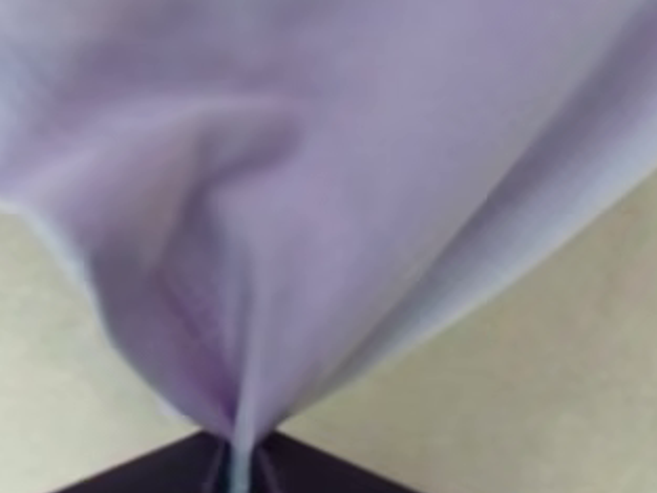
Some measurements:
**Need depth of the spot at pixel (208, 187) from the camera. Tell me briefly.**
Estimated at 10.9 centimetres.

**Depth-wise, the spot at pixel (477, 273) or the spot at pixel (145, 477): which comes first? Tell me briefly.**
The spot at pixel (145, 477), it seems.

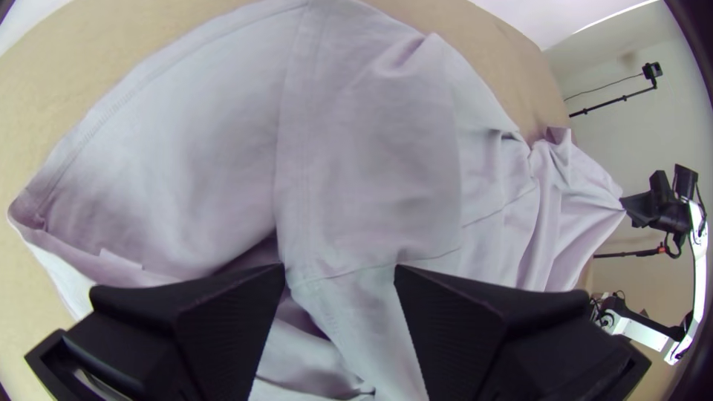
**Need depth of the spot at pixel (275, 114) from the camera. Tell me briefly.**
Estimated at 14.1 centimetres.

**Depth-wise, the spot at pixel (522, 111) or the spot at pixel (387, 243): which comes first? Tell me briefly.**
The spot at pixel (387, 243), it seems.

